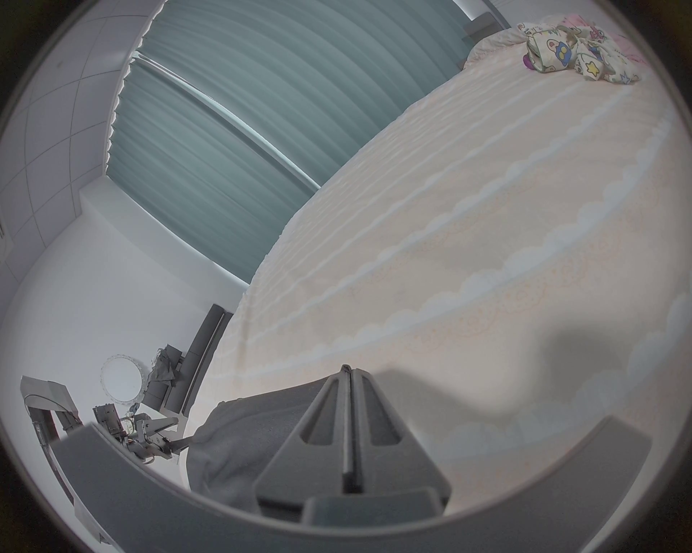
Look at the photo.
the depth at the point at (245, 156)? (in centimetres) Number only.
124.4
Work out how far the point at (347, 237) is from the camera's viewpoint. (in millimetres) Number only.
276
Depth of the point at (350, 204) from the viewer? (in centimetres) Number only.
37.2
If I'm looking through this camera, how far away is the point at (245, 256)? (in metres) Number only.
1.962
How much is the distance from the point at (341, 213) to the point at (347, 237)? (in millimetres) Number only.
131
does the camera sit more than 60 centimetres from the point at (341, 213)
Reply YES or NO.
NO
